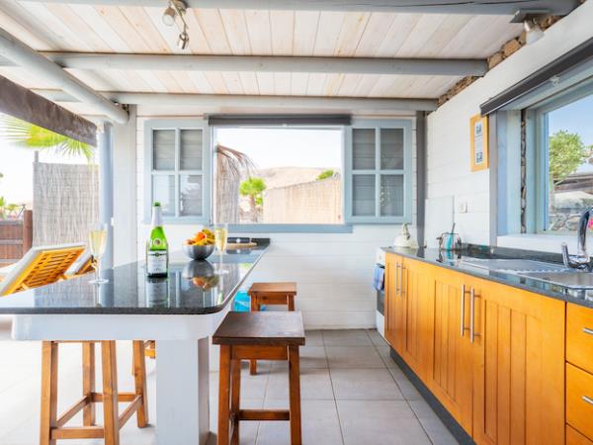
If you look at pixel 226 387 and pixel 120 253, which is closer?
pixel 226 387

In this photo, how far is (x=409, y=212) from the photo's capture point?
4102mm

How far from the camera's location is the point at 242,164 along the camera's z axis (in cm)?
442

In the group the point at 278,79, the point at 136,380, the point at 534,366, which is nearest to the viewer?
the point at 534,366

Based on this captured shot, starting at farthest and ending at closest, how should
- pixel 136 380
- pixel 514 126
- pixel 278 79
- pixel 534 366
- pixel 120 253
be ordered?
pixel 120 253 > pixel 278 79 > pixel 514 126 > pixel 136 380 > pixel 534 366

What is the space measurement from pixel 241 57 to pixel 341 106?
1.27m

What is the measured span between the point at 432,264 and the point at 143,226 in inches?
126

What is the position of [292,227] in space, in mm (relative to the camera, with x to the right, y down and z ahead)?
(-50, 61, 4145)

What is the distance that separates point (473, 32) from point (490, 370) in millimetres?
2171

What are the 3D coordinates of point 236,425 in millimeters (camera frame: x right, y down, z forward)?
(-297, 1011, 1825)

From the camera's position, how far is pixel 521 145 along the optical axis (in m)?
2.67

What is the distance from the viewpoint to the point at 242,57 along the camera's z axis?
2.92 metres

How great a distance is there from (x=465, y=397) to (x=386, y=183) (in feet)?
8.59

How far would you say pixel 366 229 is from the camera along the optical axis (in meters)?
4.15

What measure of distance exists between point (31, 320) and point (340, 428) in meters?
1.77

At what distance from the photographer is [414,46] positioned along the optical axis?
2.75 meters

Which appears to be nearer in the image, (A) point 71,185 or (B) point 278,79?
(B) point 278,79

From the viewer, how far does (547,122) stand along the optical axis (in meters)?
2.54

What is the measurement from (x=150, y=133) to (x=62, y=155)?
1.47 meters

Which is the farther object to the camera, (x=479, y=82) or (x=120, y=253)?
(x=120, y=253)

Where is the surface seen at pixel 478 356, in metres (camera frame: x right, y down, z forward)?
(0.87, 0.64, 1.76)

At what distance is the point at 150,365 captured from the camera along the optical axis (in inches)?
123

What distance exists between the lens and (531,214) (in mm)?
2635
